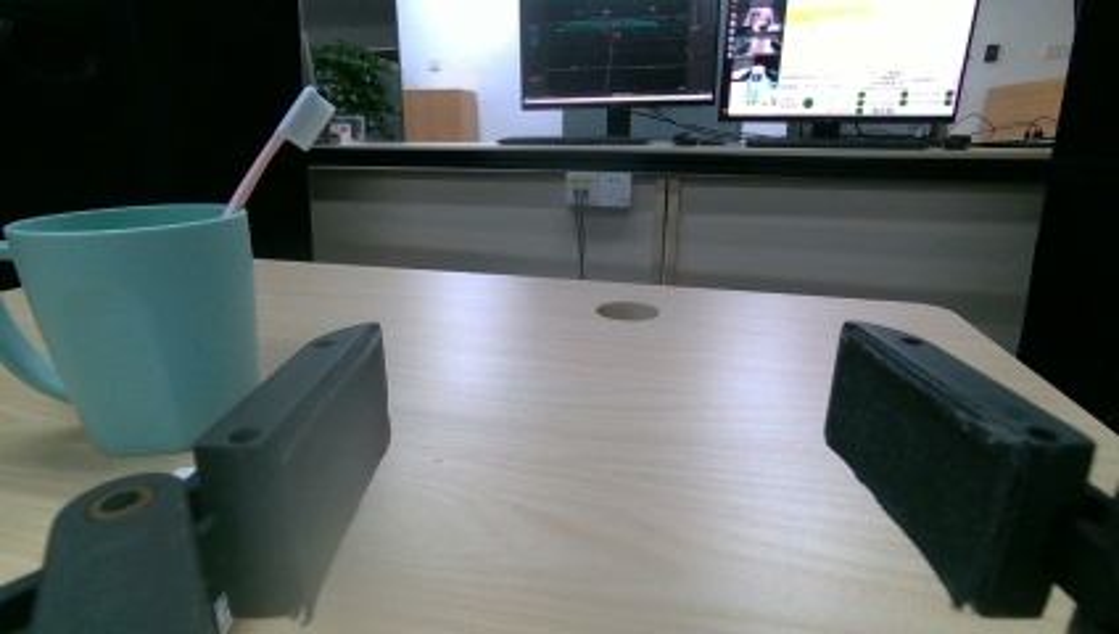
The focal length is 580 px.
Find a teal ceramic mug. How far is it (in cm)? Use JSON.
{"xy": [133, 270], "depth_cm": 22.1}
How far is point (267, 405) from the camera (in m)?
0.070
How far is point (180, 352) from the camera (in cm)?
24.1
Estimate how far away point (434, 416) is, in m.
0.288
